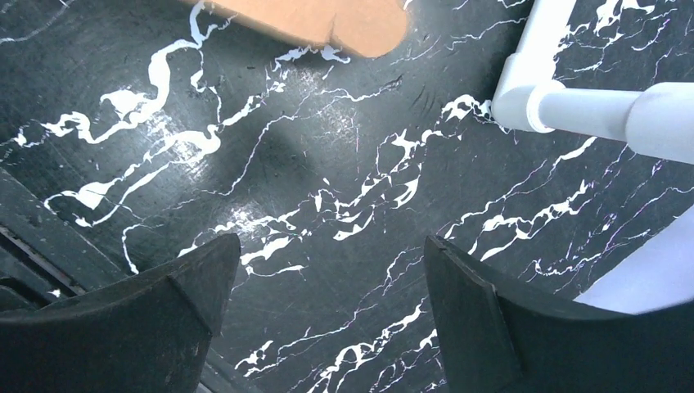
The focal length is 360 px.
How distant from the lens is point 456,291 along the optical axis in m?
0.107

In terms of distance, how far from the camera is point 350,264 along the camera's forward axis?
283 mm

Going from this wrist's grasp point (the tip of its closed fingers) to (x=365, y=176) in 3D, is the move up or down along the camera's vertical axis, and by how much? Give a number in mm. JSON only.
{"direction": "up", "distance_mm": 35}

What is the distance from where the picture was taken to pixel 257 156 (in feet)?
0.788

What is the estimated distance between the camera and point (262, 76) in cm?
22.6

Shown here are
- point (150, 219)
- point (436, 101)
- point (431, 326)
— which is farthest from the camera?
point (431, 326)

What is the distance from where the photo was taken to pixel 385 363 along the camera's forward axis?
1.063ft

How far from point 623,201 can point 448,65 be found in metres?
0.234

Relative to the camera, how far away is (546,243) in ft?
1.085

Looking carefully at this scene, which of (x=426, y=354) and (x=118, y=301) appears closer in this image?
(x=118, y=301)

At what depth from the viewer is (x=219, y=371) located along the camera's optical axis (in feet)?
0.925

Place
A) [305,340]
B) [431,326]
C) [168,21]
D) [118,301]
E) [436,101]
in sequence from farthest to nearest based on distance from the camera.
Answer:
[431,326], [305,340], [436,101], [168,21], [118,301]

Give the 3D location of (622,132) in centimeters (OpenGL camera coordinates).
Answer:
(13.5, 3.3, -17.3)

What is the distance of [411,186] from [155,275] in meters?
0.210

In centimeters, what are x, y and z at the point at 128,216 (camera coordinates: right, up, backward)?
(-14.4, -1.1, -23.0)

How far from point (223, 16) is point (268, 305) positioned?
7.98 inches

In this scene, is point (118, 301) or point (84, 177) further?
point (84, 177)

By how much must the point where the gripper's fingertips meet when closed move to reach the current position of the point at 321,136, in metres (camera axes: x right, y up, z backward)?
(-0.011, 0.062, -0.098)

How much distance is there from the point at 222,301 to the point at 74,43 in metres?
0.178

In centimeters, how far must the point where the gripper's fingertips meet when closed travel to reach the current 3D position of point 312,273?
13.5

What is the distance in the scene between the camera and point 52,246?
0.739 ft

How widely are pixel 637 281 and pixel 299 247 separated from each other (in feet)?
1.190

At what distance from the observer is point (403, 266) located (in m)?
0.297

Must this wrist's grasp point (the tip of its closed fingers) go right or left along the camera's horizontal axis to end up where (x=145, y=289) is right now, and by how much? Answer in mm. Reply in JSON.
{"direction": "left", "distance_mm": 41}

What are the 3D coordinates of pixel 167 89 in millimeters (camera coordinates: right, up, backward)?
(-110, 67, -215)

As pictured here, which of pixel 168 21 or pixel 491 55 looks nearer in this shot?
pixel 168 21

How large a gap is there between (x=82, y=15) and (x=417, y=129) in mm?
216
